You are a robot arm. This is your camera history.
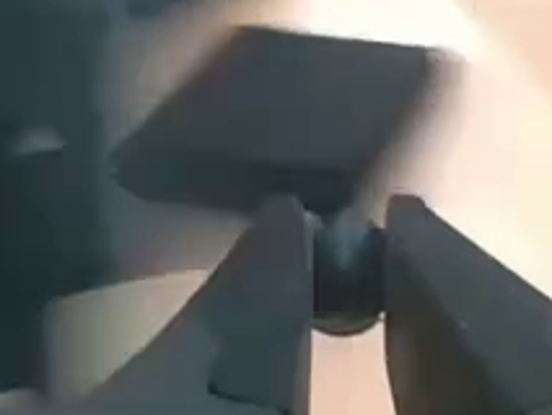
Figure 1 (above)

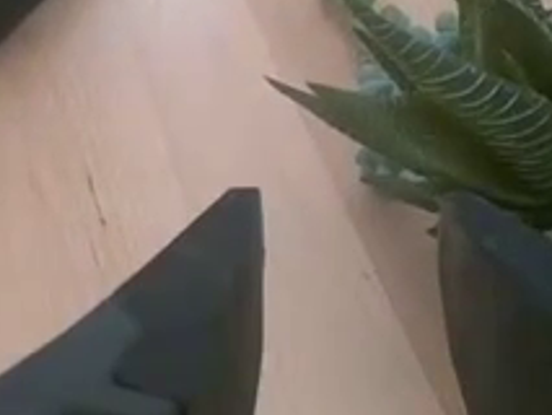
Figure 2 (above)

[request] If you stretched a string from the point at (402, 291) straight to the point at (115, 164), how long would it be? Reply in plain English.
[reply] The distance separating the point at (402, 291) and the point at (115, 164) is roughly 10.3cm.
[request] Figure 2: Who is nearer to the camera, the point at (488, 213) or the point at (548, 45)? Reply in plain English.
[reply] Comparing how far the point at (488, 213) and the point at (548, 45) are from the camera, the nearer is the point at (488, 213).
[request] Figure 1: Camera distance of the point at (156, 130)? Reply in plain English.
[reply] The distance from the camera to the point at (156, 130) is 39.6cm.
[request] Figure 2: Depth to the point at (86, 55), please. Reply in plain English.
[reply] The camera's distance to the point at (86, 55) comes out to 30.9cm.
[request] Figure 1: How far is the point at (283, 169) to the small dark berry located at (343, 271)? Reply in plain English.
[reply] The segment joining the point at (283, 169) and the small dark berry located at (343, 271) has a length of 24.8cm.
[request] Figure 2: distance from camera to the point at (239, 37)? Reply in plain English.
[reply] Measured from the camera, the point at (239, 37) is 30.9cm away.
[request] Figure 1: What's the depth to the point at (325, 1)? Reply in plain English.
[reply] The range from the camera to the point at (325, 1) is 48.0cm.
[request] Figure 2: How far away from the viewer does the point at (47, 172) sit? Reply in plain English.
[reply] The picture puts the point at (47, 172) at a depth of 27.9cm.
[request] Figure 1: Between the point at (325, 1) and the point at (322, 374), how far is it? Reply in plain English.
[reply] In the real scene, the point at (322, 374) and the point at (325, 1) are separated by 24.8cm, point to point.
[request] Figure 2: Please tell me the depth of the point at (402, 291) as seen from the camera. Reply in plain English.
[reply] Seen from the camera, the point at (402, 291) lies at a depth of 24.5cm.
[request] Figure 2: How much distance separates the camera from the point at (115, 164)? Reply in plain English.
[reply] The point at (115, 164) sits 27.9cm from the camera.
